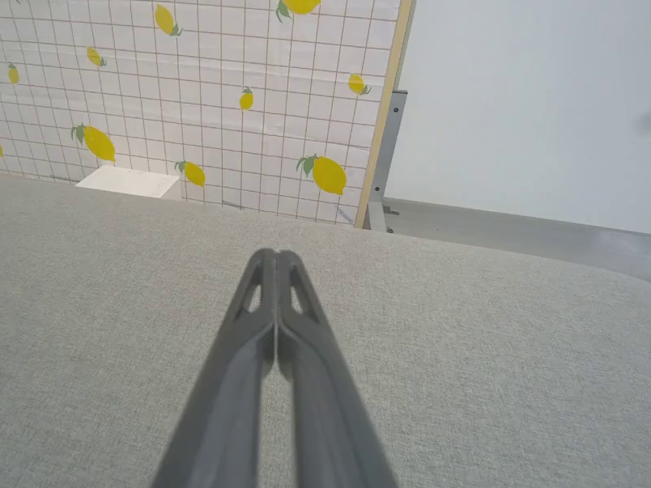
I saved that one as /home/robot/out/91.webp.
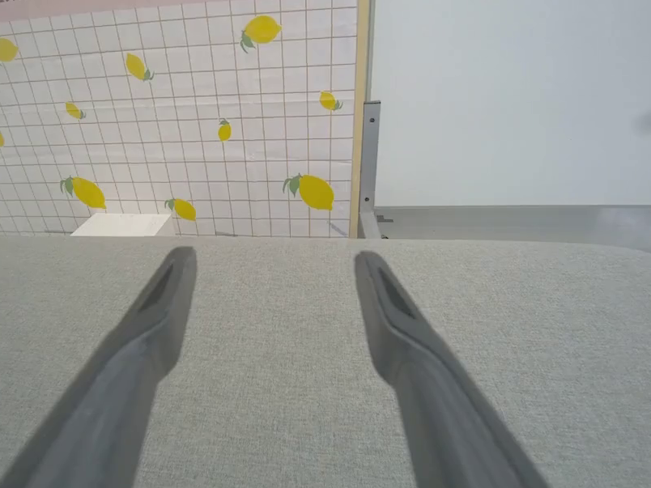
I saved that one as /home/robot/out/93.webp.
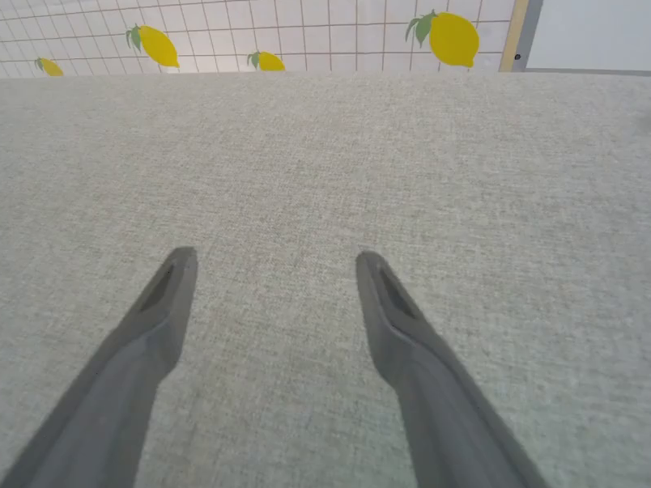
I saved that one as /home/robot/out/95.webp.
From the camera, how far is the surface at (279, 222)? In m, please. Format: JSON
{"estimate_m": 0.158}

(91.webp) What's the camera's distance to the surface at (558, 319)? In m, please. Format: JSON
{"estimate_m": 0.383}

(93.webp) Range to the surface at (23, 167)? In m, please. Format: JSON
{"estimate_m": 0.911}

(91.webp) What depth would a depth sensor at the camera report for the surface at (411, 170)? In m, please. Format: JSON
{"estimate_m": 1.126}

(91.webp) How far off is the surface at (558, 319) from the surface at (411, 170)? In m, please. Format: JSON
{"estimate_m": 0.790}

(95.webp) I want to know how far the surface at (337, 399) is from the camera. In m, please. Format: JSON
{"estimate_m": 0.111}

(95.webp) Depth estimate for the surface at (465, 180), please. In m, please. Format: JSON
{"estimate_m": 0.175}

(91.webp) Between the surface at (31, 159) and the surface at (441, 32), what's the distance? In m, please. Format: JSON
{"estimate_m": 1.090}

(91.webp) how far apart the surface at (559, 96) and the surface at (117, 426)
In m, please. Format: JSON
{"estimate_m": 1.121}

